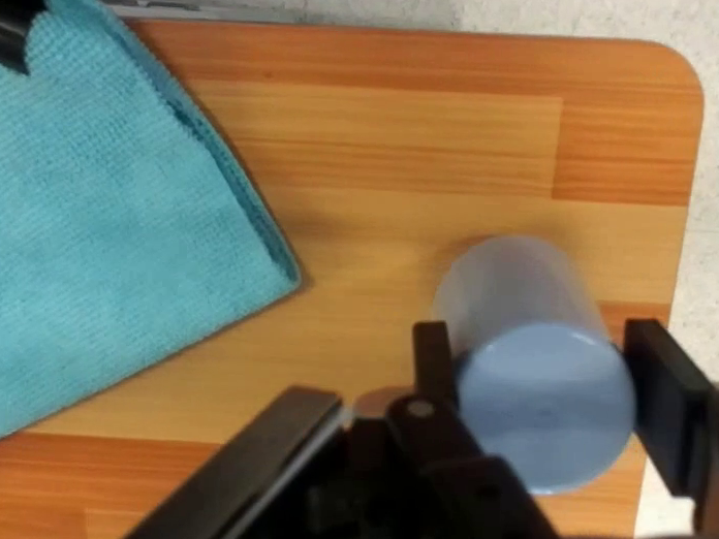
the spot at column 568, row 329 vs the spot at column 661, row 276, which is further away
the spot at column 661, row 276

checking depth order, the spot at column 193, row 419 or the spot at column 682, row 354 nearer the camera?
the spot at column 682, row 354

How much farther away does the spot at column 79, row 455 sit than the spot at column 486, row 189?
3.8 cm

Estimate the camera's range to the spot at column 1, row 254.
24.3 cm

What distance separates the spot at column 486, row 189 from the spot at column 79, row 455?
17.2 cm

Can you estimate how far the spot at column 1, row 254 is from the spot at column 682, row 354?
20.0 cm

